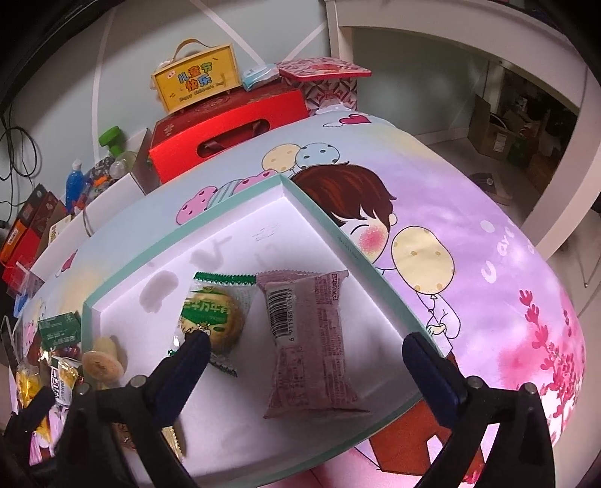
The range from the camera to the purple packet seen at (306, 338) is thirteen centimetres.
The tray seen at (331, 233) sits nineteen centimetres from the camera.
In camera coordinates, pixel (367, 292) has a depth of seventeen centimetres.
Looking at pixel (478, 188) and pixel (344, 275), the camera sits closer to pixel (344, 275).
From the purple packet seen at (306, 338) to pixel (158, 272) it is nineteen centimetres.
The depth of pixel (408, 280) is seventeen centimetres.
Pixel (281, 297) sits fourteen centimetres from the camera.
